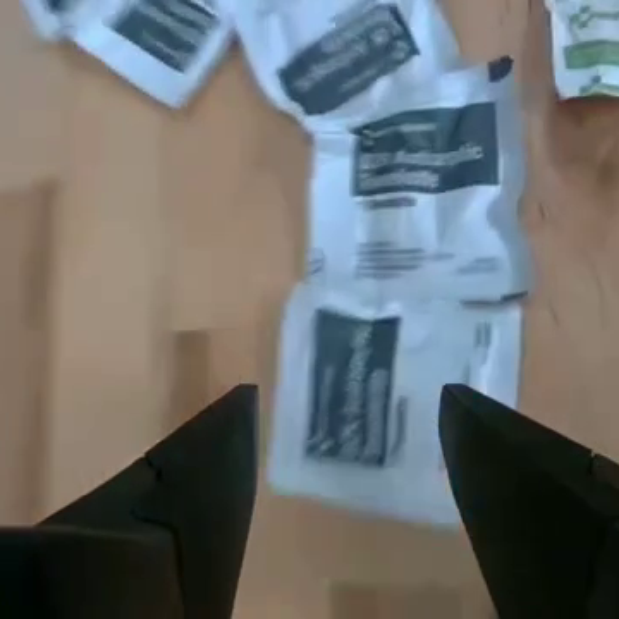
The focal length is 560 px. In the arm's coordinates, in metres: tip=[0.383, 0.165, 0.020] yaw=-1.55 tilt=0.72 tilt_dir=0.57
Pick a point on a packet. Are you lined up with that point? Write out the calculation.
Packet: pixel (372, 351)
Going straight down, the gripper lands at: (392, 410)
Gap right in the image ≈ -0.005 m
Gap up in the image ≈ 0.014 m
Image right, in the arm's axes = (cos(yaw), sin(yaw)) = (cos(-1.55), sin(-1.55)) = (0.021, -1.000)
Image up, in the arm's axes = (-sin(yaw), cos(yaw)) = (1.000, 0.021)
Move = gap right · image right + gap up · image up = -0.005 · (0.021, -1.000) + 0.014 · (1.000, 0.021) = (0.014, 0.005) m
Target = tip + move = (0.383, 0.165) + (0.014, 0.005) = (0.397, 0.170) m
Length of the move = √(0.014² + 0.005²) = 0.015 m
Lined up (within 0.02 m)? 0.015 < 0.02, so yes
